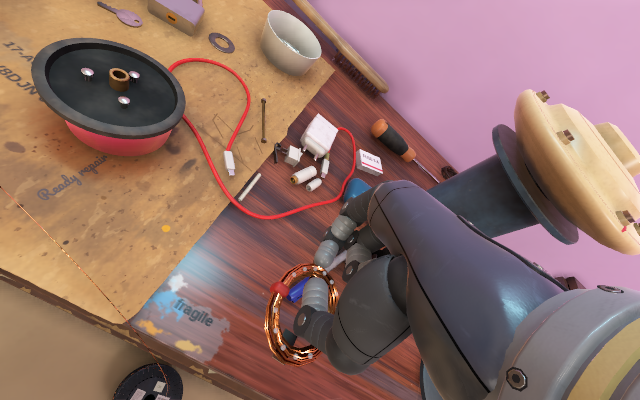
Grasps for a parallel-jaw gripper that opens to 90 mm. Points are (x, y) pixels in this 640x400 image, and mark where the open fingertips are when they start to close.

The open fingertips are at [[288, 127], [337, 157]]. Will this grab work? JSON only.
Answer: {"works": true}

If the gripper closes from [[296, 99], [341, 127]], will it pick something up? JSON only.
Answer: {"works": false, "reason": "misses"}

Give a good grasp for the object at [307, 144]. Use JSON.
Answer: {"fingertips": [[297, 127], [331, 155]]}

